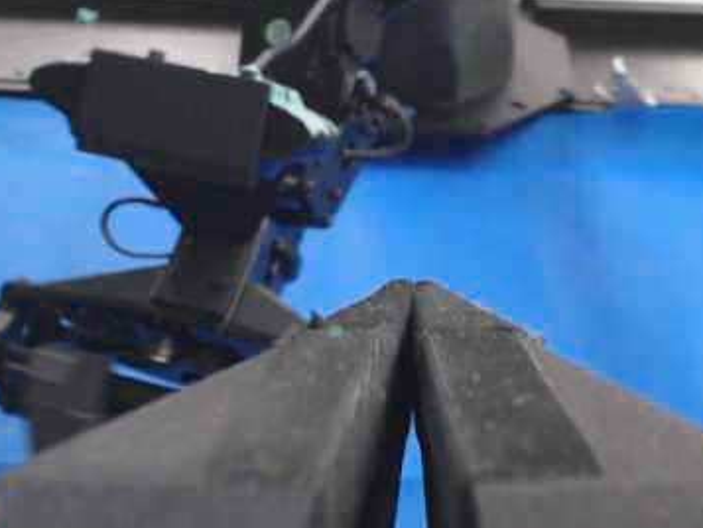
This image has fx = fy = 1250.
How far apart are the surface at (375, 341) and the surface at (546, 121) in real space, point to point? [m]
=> approximately 0.671 meters
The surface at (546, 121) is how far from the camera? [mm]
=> approximately 750 millimeters
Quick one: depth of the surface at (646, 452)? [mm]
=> approximately 67 millimeters
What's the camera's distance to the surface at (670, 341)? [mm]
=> approximately 579 millimeters
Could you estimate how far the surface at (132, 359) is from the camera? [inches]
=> approximately 15.8 inches
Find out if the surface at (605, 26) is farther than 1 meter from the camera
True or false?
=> false
